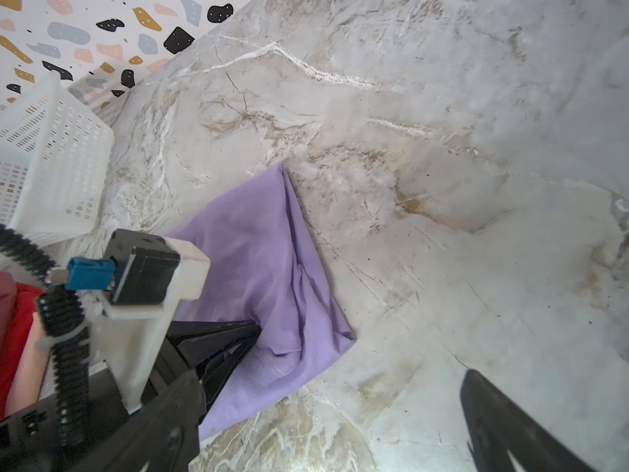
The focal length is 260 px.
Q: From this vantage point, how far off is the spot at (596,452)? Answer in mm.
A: roughly 141 mm
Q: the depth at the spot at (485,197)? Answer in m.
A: roughly 0.196 m
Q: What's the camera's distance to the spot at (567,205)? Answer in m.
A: roughly 0.170 m
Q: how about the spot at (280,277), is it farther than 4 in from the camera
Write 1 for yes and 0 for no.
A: 1
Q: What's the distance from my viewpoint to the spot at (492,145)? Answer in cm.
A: roughly 20.1 cm
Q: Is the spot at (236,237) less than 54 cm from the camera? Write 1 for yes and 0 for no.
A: 1
